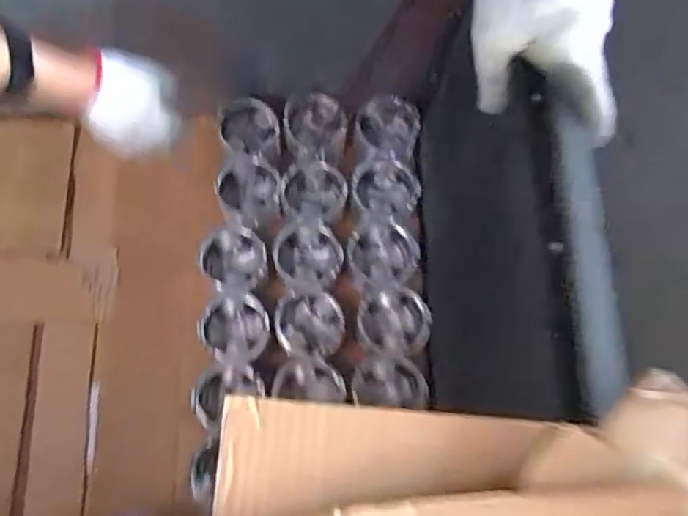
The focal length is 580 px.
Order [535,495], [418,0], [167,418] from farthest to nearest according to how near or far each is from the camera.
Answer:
[167,418] → [418,0] → [535,495]

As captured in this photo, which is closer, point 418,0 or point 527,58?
point 527,58

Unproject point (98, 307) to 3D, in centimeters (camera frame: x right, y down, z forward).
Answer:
(-37.2, 7.5, 86.2)

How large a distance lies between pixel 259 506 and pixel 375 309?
1.639 feet

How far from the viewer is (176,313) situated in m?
0.873

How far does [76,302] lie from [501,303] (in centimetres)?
61.4

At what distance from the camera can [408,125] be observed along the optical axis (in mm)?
890

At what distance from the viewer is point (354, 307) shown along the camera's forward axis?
33.02 inches

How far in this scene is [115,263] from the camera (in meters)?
0.880

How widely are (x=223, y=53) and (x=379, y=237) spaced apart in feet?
1.104

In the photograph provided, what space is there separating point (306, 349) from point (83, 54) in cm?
44.9

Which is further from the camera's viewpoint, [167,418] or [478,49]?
[167,418]

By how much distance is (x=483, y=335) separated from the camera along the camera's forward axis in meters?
0.757

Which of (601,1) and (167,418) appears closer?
(601,1)

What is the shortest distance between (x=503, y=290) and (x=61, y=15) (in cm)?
62.8

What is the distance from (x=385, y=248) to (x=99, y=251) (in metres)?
0.441

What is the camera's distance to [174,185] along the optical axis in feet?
2.933

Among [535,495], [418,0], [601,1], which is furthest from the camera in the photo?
[418,0]

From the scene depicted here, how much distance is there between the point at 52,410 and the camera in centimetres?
81.4

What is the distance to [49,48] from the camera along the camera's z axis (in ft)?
1.645

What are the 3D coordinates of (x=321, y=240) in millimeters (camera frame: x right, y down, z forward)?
(-33, -26, 830)

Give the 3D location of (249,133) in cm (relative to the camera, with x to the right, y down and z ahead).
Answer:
(-14.3, -18.9, 87.5)

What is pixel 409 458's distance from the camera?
34.8 cm
